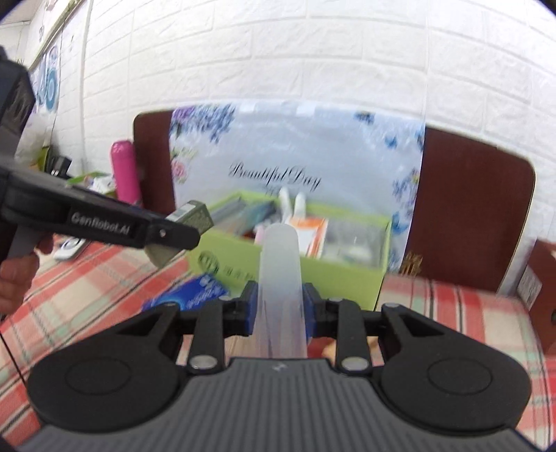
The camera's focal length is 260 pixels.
Need depth of point (285, 248) from the camera. Answer: 6 in
I want the depth gap: how far behind point (179, 55) is point (147, 112)? Answer: 3 in
How far off is point (207, 244) from whoever took this picture? Answer: 13 in
Checking: how far is point (368, 96) from my camera right now? Answer: 14 in
